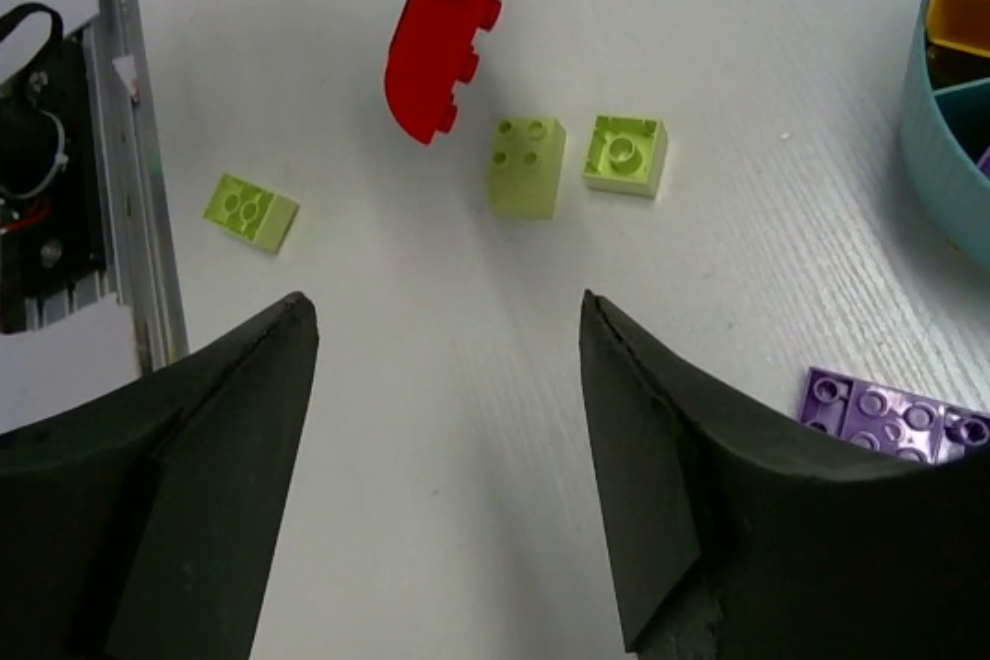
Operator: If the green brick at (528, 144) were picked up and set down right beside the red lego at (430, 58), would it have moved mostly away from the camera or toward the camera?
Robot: toward the camera
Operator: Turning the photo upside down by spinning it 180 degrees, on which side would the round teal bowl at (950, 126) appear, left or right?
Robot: left
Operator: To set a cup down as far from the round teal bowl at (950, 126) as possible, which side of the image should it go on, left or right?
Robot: left
